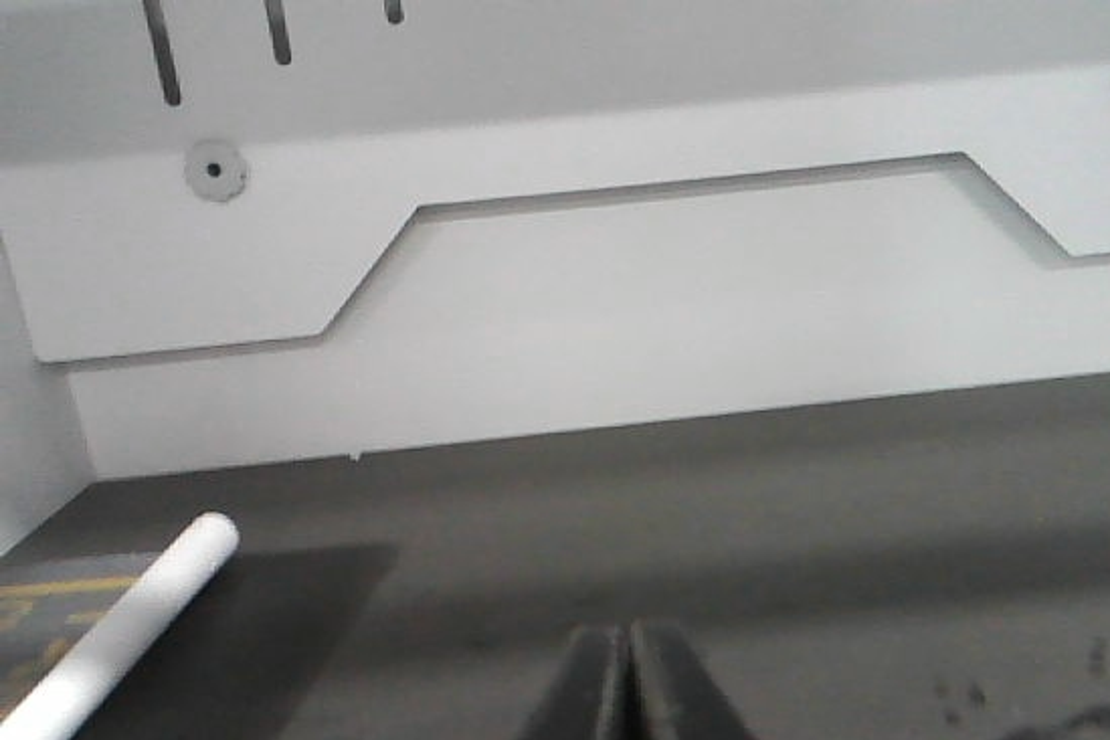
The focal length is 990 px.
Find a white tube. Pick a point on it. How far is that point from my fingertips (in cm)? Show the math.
Where the fingertips would meet: at (629, 687), depth ≈ 12.0 cm
White tube: at (65, 698), depth ≈ 54.2 cm
Forward = object depth − fingertip depth = 54.2 − 12.0 = 42.2 cm
Right of the fingertips ≈ -30.5 cm
Down from the fingertips ≈ 11.1 cm
Straight-line distance = √(forward² + right² + down²) = √(42.2² + (-30.5)² + 11.1²) = 53.2 cm
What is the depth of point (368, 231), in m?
0.916
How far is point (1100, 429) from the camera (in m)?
0.872
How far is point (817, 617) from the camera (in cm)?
60.7
